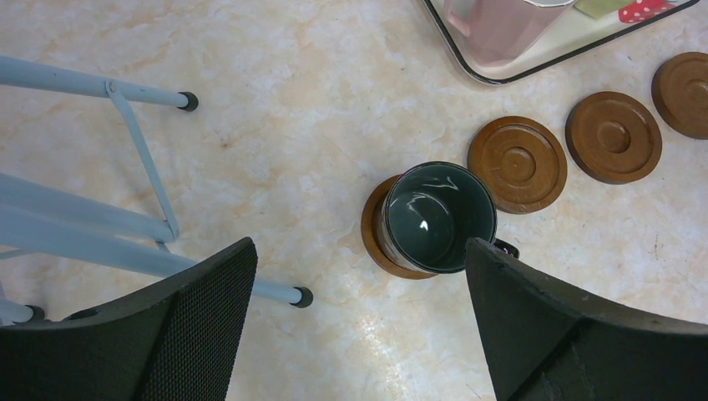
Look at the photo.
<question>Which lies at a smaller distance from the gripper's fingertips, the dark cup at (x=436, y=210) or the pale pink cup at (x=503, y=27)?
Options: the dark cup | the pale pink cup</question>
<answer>the dark cup</answer>
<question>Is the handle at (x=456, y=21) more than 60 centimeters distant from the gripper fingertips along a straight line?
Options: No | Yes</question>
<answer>No</answer>
